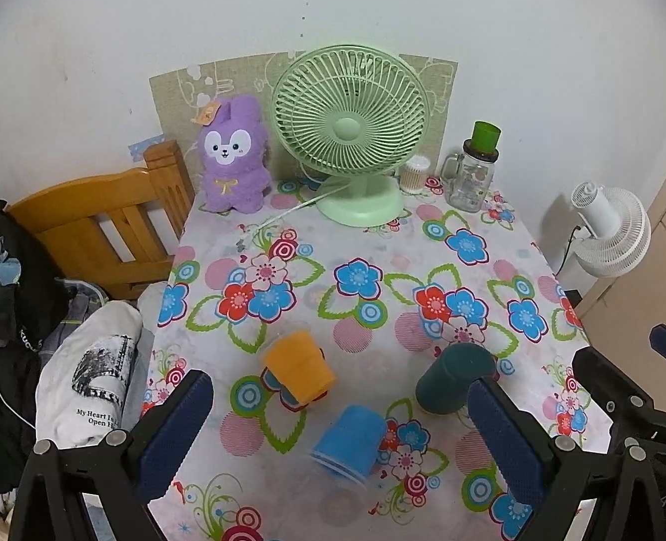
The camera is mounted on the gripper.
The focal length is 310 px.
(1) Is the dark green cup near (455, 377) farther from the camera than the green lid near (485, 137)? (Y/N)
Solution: N
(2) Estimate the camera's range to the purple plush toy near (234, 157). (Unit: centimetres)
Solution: roughly 50.3cm
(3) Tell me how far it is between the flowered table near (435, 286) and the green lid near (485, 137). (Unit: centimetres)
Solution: roughly 29.3cm
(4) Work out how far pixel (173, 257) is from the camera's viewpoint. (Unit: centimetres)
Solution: roughly 74.5cm
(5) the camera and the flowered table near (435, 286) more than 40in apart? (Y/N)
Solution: N
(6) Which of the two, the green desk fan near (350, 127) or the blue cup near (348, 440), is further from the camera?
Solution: the green desk fan
